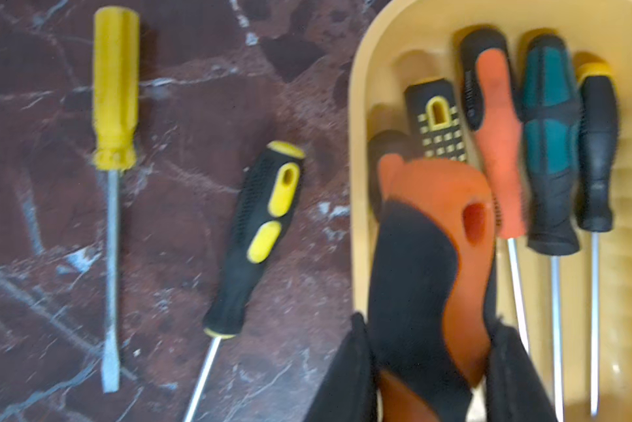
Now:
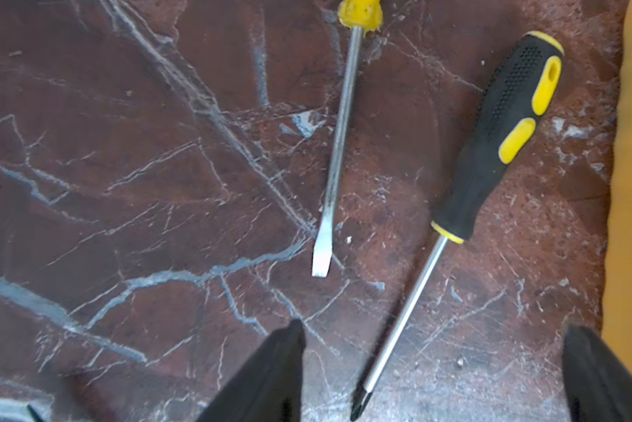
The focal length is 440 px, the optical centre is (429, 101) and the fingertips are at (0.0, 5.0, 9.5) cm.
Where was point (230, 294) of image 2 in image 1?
out of view
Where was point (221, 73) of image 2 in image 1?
out of view
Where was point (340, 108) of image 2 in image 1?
[108, 242]
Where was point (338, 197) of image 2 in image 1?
[119, 319]
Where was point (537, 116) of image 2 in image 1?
[280, 216]
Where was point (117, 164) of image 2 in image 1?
out of view
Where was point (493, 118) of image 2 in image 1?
[240, 227]
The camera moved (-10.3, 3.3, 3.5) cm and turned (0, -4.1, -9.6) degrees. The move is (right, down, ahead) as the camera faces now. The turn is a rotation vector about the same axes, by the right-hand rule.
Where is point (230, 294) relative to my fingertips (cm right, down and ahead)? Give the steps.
Match in image 1: out of view, so can't triangulate
Depth by eye ≈ 16.7 cm
Right of the camera ≈ -7.6 cm
Down from the camera ≈ 6.9 cm
From the fingertips = (right, down, depth) − fingertips = (-7.6, 6.9, 16.7) − (0.0, 5.0, 9.5) = (-7.6, 1.9, 7.2) cm
Between the fingers? no
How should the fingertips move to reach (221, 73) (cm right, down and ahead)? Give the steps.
Match in image 1: out of view, so can't triangulate
Depth by eye ≈ 17.2 cm
Right of the camera = (x − centre x) × depth / focal length = (221 − 429) × 17.2 / 440 = -8.1 cm
Down from the camera = (y − centre y) × depth / focal length = (73 − 101) × 17.2 / 440 = -1.1 cm
From the fingertips = (right, down, depth) − fingertips = (-8.1, -1.1, 17.2) − (0.0, 5.0, 9.5) = (-8.1, -6.1, 7.7) cm
Between the fingers? no
